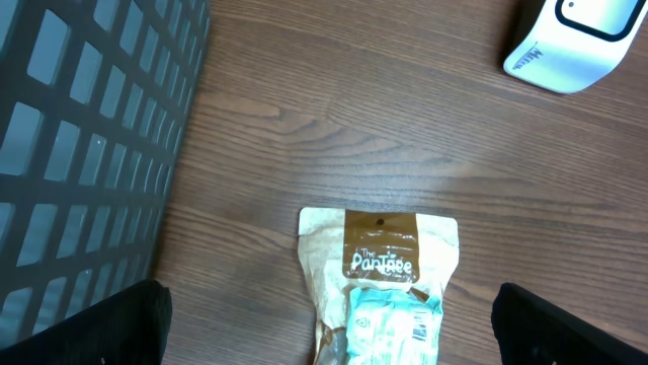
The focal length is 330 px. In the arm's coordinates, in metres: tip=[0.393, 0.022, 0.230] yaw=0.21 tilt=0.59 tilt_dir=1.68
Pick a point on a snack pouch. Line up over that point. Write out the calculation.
Snack pouch: pixel (379, 258)
Where the gripper would land: (306, 248)
Offset right in the picture: about 0.065 m
Offset up in the picture: about -0.008 m
Picture right, in the arm's axes = (cos(yaw), sin(yaw)) = (cos(0.21), sin(0.21)) = (0.978, 0.208)
Picture up, in the arm's axes = (-sin(yaw), cos(yaw)) = (-0.208, 0.978)
Move = offset right * picture right + offset up * picture up = 0.065 * (0.978, 0.208) + (-0.008) * (-0.208, 0.978) = (0.065, 0.006) m
New position = tip + move = (0.393, 0.022) + (0.065, 0.006) = (0.458, 0.028) m
Distance to move = sqrt(0.065^2 + 0.006^2) = 0.065 m
Lined up already (within 0.02 m)? 0.065 >= 0.02, so no
